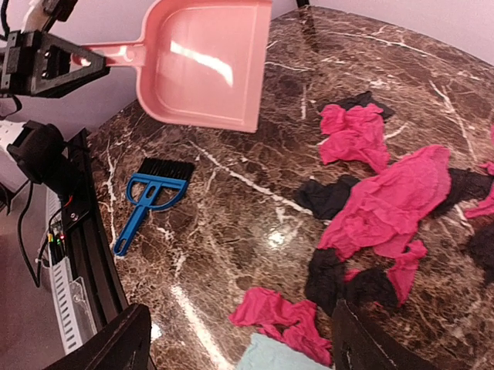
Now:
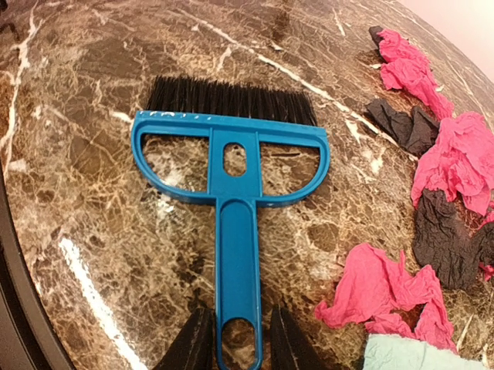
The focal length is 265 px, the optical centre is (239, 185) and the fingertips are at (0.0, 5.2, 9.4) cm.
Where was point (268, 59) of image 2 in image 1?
[235, 173]
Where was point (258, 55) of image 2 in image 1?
[230, 171]
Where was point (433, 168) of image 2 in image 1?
[336, 230]
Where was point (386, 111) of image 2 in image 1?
[309, 191]
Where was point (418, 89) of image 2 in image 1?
[353, 153]
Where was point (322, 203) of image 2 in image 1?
[246, 265]
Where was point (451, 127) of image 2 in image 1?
[363, 189]
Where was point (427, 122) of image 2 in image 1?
[348, 187]
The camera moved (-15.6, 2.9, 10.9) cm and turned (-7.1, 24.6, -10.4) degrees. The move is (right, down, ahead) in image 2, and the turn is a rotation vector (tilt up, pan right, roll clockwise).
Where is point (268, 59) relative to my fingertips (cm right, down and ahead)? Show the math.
Match in image 1: (235, 173)
Lens distortion: large, but it mostly cancels out here
With the camera's turn undone = (235, 173) rotated by (7.1, -24.6, 10.4) degrees = (118, 124)
Disparity in x = 118 - 268 = -150 px
Pixels from centre = 118 - 239 = -121 px
Depth = (focal length * move right - pixels from centre * move ahead) / disparity = (265 * (-15.6) - (-121) * 10.9) / (-150) = (-4134 - (-1318.9)) / (-150) = -2815.1 / (-150) = 18.8 cm
Right of the camera ≈ 2.2 cm
Down from the camera ≈ -9.8 cm
Offset = (right, down, depth) - fingertips = (2.2, -9.8, 18.8) - (0.0, 5.2, 9.4) = (2.2, -15.0, 9.4) cm
Is that point where the fingertips would close? no
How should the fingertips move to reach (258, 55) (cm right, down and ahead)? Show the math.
Match in image 1: (230, 171)
Lens distortion: large, but it mostly cancels out here
With the camera's turn undone = (230, 171) rotated by (7.1, -24.6, 10.4) degrees = (113, 121)
Disparity in x = 113 - 258 = -145 px
Pixels from centre = 113 - 239 = -126 px
Depth = (focal length * move right - pixels from centre * move ahead) / disparity = (265 * (-15.6) - (-126) * 10.9) / (-145) = (-4134 - (-1373.4)) / (-145) = -2760.6 / (-145) = 19.0 cm
Right of the camera ≈ 1.4 cm
Down from the camera ≈ -10.3 cm
Offset = (right, down, depth) - fingertips = (1.4, -10.3, 19.0) - (0.0, 5.2, 9.4) = (1.4, -15.5, 9.6) cm
Is that point where the fingertips would close? no
